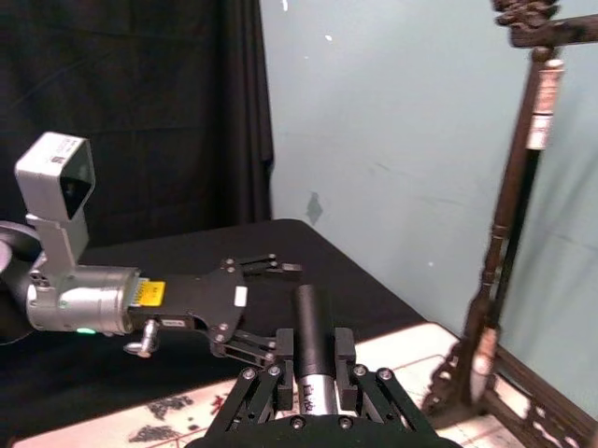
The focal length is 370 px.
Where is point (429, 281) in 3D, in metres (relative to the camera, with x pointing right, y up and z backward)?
(0.183, -0.079, -0.508)

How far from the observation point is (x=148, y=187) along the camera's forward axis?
0.827 meters

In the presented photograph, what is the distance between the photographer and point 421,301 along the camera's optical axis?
52.8cm

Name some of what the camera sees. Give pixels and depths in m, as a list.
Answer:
- yellow sticker (154, 294): 0.308 m

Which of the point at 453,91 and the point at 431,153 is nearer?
the point at 453,91

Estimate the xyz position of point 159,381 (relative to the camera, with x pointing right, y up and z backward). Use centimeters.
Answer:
(-14.8, -17.0, -39.4)

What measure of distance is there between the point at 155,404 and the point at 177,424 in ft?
0.116

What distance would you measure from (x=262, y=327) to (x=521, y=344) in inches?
11.83

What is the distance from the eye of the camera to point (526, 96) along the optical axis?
0.229 metres

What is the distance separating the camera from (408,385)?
0.394m

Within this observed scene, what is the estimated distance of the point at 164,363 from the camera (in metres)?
0.418

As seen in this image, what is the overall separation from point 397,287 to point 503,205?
330 millimetres

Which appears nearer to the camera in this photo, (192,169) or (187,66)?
(187,66)

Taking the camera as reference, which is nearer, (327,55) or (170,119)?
(327,55)

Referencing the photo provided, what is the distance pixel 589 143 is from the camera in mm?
304

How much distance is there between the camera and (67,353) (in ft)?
1.400

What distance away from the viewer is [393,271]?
57.3 cm

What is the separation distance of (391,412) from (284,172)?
2.577 ft
